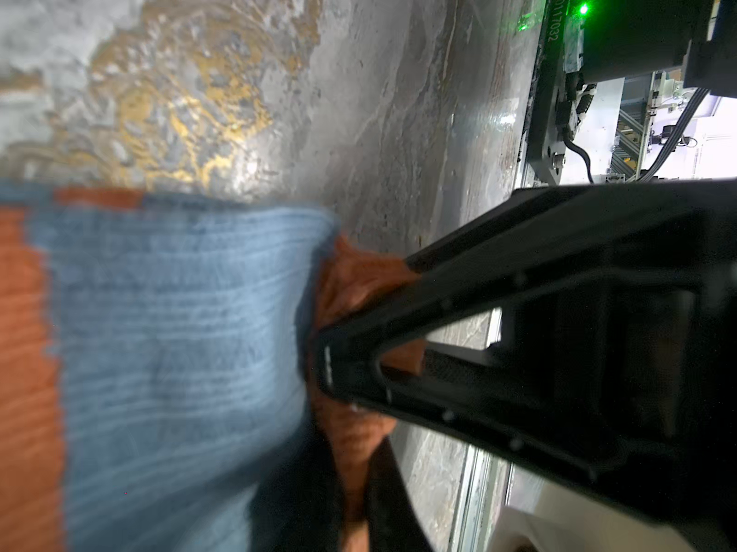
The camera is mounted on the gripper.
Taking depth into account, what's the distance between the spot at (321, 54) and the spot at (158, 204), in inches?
2.1 in

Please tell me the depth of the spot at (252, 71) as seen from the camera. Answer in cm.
6.3 cm

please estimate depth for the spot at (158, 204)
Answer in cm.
5.3 cm

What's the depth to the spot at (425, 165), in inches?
4.7 in

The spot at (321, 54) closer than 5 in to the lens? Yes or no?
yes

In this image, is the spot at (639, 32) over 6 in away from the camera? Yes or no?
yes

